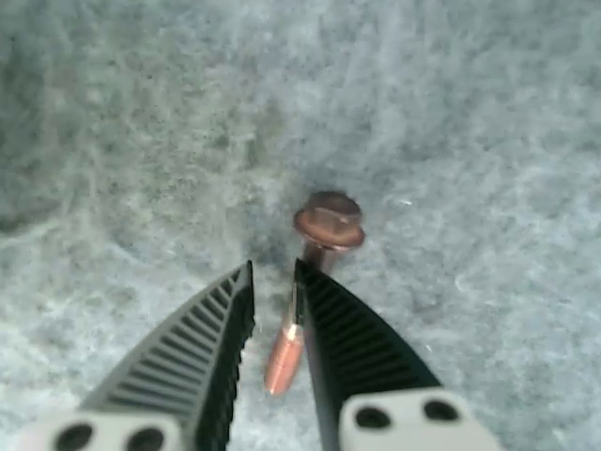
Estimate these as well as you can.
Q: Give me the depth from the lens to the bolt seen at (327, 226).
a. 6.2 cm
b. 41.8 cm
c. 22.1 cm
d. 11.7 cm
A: d
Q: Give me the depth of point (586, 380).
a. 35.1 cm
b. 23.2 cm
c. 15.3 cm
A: c
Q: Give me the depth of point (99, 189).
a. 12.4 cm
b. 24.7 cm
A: a
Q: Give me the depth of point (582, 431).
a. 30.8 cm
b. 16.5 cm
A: b
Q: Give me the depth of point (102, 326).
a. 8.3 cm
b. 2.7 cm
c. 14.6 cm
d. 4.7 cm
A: c
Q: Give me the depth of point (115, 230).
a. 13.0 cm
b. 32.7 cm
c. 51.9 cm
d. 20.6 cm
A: a
